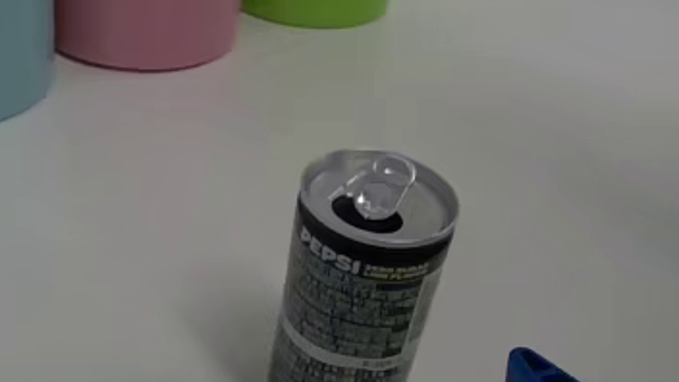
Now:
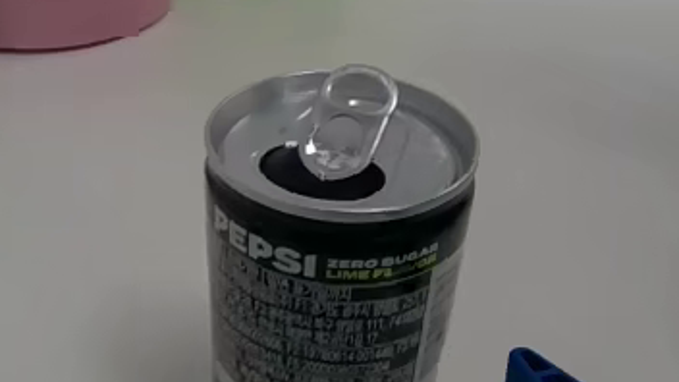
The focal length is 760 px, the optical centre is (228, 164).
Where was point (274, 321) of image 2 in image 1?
[329, 296]
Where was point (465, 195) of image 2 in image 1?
[448, 237]
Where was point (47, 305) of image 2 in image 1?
[148, 273]
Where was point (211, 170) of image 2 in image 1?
[302, 203]
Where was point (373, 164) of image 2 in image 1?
[396, 213]
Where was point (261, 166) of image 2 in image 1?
[332, 206]
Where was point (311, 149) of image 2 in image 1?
[361, 200]
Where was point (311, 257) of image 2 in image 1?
[357, 262]
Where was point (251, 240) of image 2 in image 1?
[324, 249]
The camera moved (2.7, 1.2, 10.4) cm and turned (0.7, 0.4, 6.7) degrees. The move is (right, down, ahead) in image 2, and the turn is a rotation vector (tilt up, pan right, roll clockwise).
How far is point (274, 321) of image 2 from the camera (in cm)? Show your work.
Match in image 1: (329, 296)
Lens distortion: small
Corrected for the turn = (329, 296) rotated by (-0.7, -0.4, -6.7) degrees = (339, 293)
Disparity in x = 339 − 274 = 65 px
Pixels from centre = 339 − 228 = 111 px
Depth = (focal length × move right − pixels from centre × move ahead) ÷ disparity = (760 × 2.7 − 111 × 10.4) ÷ 65 = (2052 − 1154.4) ÷ 65 = 897.6 ÷ 65 = 13.8 cm
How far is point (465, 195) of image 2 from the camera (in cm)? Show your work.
Match in image 1: (448, 237)
Lens distortion: small
Corrected for the turn = (448, 237) rotated by (-0.7, -0.4, -6.7) degrees = (450, 220)
Disparity in y = 220 − 195 = 25 px
Pixels from centre = 220 − 164 = 56 px
Depth = (focal length × move down − pixels from centre × move ahead) ÷ disparity = (760 × 1.2 − 56 × 10.4) ÷ 25 = (912 − 582.4) ÷ 25 = 329.6 ÷ 25 = 13.2 cm
